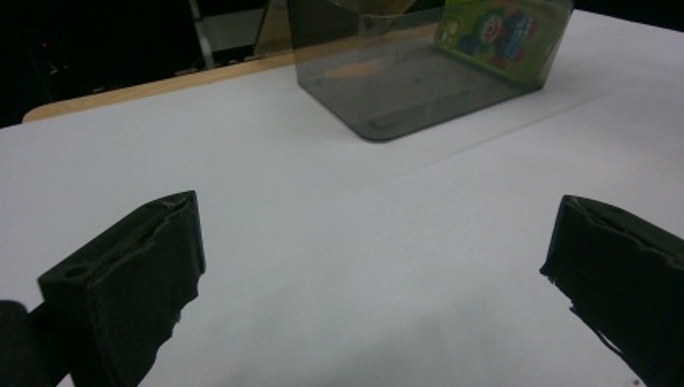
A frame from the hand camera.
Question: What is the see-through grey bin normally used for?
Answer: Holding or storing things

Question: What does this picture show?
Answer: A gripper is over a white surface, with a see-through grey bin holding a colourful green package further back.

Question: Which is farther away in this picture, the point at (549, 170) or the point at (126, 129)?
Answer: The point at (126, 129) is more distant.

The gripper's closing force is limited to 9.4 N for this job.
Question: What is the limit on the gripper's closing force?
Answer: 9.4 N

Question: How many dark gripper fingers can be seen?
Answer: There are two dark gripper fingers.

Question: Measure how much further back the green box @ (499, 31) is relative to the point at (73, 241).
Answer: It's 63 millimetres deeper.

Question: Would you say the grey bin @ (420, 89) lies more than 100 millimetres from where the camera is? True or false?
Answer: True

